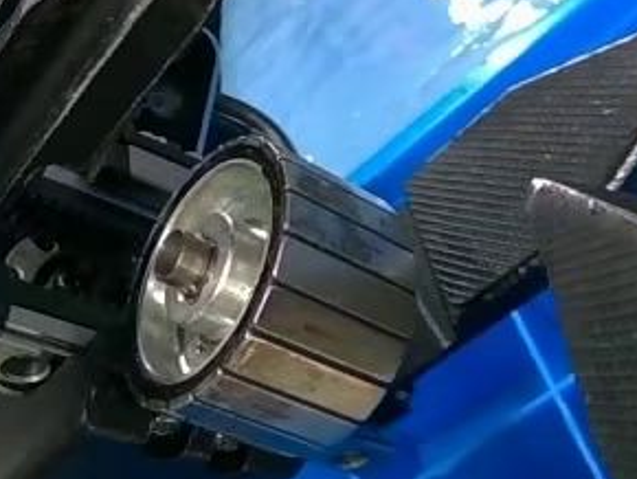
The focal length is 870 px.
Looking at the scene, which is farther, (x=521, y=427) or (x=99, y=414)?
(x=521, y=427)

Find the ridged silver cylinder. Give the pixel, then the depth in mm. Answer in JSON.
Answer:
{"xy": [255, 293], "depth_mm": 102}

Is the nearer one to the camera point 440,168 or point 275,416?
point 275,416

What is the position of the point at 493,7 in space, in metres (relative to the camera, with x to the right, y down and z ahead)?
(0.086, -0.115, 0.439)

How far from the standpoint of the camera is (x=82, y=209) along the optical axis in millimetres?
121

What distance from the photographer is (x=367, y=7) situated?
57.1 cm

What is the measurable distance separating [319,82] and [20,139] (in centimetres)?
44.9

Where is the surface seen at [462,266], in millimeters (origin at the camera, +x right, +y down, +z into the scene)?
(19, 3, 127)

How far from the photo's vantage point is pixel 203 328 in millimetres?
107

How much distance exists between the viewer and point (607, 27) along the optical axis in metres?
0.26

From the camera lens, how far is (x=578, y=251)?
10.2cm

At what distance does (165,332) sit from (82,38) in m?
0.04

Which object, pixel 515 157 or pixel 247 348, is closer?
pixel 247 348

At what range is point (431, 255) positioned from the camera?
132mm

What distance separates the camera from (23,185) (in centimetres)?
11.0

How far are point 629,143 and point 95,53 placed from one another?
6.7 centimetres

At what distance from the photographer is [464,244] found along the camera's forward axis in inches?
5.07

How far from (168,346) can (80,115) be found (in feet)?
0.10
